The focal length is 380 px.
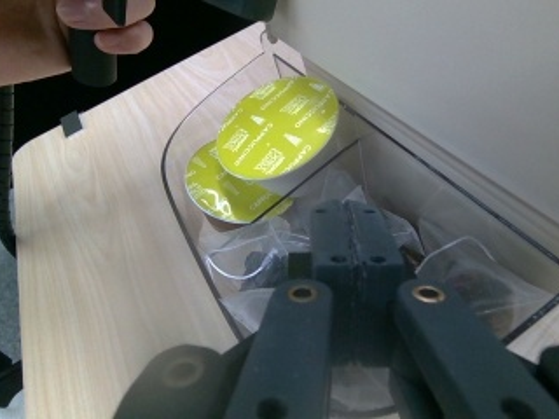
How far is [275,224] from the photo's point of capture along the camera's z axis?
14.8 centimetres

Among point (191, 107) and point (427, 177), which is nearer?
point (427, 177)

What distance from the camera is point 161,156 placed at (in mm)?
368

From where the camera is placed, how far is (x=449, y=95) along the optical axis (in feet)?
0.306

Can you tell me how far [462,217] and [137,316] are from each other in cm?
22.1

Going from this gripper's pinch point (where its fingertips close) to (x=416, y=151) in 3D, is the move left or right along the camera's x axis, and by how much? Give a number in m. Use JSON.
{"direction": "right", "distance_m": 0.026}

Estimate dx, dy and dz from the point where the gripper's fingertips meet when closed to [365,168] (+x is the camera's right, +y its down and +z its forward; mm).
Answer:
(19, -26, 46)

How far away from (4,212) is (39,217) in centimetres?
3.5

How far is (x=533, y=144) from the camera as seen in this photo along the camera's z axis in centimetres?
7.7

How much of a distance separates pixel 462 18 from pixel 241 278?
0.327 ft

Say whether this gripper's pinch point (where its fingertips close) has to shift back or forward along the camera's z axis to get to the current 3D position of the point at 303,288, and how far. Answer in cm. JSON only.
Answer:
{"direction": "back", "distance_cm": 3.7}

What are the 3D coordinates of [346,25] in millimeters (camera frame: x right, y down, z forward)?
(22, -60, 121)

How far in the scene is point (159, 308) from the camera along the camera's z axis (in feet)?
0.848

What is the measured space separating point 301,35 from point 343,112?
0.037 metres

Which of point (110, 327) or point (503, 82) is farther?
point (110, 327)

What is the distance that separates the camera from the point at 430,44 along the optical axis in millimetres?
93

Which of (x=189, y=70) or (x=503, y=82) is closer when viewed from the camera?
(x=503, y=82)

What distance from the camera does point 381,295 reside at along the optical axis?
79 mm

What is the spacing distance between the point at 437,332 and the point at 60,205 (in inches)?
15.10

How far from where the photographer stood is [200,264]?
276mm

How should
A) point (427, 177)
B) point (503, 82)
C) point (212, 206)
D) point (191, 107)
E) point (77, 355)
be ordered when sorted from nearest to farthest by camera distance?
point (503, 82) → point (427, 177) → point (212, 206) → point (77, 355) → point (191, 107)

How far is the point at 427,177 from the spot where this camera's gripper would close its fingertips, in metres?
0.037

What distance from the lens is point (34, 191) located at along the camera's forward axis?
0.394 m

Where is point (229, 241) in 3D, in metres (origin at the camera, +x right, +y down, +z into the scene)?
(-0.019, 0.013, 0.149)

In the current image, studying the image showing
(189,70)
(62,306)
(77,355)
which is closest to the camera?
(77,355)

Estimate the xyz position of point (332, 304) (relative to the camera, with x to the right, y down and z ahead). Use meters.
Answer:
(0.010, 0.017, 0.069)

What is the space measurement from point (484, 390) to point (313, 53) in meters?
0.133
